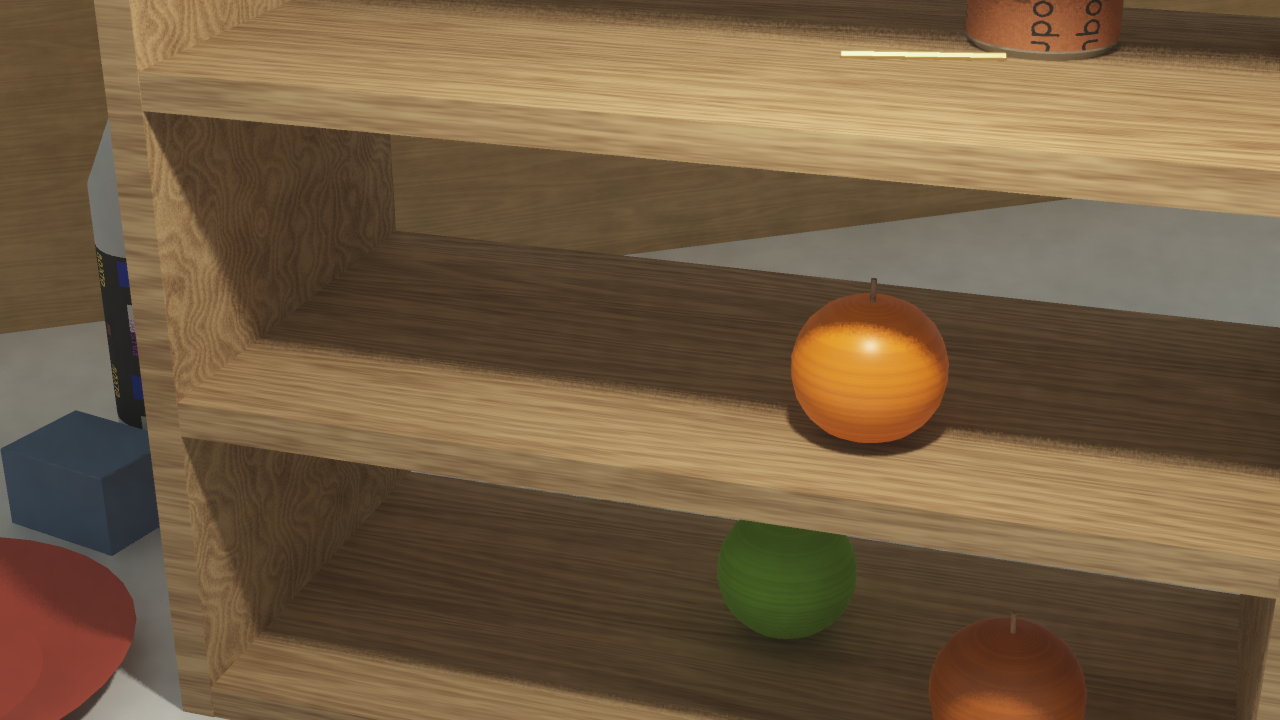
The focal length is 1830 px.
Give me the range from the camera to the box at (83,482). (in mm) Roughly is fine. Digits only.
1026
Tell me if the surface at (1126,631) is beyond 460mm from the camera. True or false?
True
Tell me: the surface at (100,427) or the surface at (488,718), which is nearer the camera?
surface at (488,718)
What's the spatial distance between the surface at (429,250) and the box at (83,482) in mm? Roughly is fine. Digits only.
235
